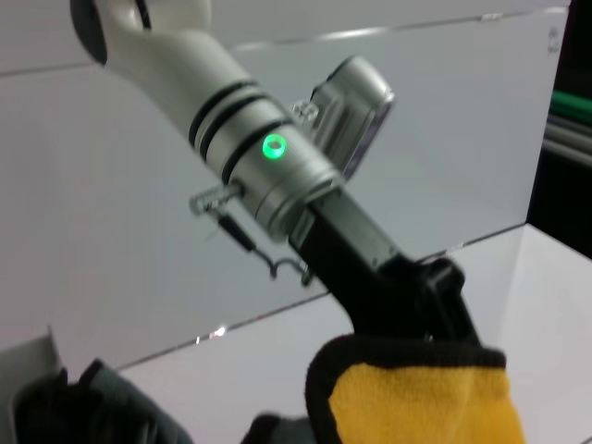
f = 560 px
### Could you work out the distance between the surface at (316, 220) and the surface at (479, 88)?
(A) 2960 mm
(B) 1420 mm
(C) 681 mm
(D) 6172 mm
(C) 681 mm

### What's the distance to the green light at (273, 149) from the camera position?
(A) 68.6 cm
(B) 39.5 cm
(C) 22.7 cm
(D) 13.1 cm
(C) 22.7 cm

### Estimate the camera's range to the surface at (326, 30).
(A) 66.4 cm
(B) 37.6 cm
(A) 66.4 cm

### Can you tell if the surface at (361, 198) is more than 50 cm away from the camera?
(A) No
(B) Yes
(B) Yes

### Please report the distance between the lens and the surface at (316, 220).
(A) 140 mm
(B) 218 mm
(B) 218 mm

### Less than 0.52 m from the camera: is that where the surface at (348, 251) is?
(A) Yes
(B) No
(A) Yes

